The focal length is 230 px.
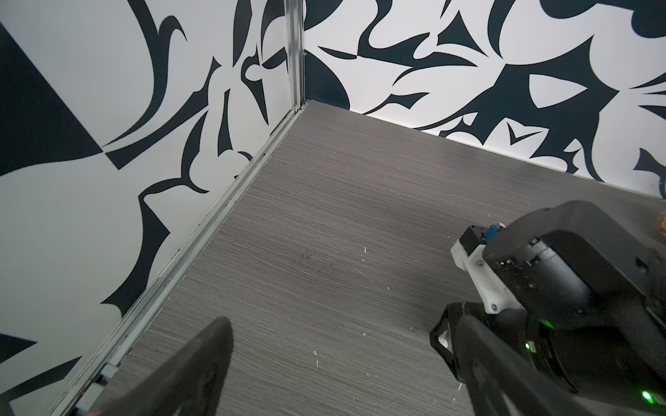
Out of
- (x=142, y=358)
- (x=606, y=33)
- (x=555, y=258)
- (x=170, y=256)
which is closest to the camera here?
(x=555, y=258)

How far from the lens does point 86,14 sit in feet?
0.722

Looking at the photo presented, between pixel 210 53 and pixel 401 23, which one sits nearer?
pixel 210 53

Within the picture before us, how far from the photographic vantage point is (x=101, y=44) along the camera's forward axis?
23.6cm

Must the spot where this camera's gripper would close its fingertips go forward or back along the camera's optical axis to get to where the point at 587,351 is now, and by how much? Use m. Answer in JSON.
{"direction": "forward", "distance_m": 0.056}

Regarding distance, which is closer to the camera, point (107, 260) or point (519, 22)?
point (107, 260)

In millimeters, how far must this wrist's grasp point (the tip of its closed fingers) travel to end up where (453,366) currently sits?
229

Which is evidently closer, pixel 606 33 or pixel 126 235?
pixel 126 235

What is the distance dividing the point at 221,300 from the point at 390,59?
58.9cm

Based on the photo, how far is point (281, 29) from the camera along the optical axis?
0.539 metres

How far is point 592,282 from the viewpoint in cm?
13.1

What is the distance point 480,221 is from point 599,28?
1.310 ft

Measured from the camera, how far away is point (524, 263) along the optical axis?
0.476 ft

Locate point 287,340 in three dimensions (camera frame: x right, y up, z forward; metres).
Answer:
(-0.073, -0.176, 0.307)

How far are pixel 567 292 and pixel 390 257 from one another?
26.6 cm

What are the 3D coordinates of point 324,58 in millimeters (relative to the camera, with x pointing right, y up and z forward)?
(-47, 345, 611)

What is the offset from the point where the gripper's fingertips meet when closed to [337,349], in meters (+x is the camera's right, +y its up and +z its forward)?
(-0.005, -0.136, 0.213)

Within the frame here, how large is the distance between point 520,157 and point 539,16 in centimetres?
31.5

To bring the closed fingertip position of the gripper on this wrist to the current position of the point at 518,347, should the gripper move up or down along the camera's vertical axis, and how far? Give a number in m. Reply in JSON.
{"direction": "down", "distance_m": 0.064}

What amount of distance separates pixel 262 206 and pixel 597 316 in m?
0.420

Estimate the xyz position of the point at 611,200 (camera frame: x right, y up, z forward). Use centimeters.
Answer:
(63.2, -0.5, 54.3)

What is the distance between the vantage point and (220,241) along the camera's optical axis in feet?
1.244

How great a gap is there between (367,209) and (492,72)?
417mm

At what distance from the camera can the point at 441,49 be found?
52.6 cm

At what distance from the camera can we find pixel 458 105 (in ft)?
1.956

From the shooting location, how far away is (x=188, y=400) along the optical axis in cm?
7.4

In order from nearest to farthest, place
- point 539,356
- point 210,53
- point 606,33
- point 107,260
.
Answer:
1. point 539,356
2. point 107,260
3. point 210,53
4. point 606,33
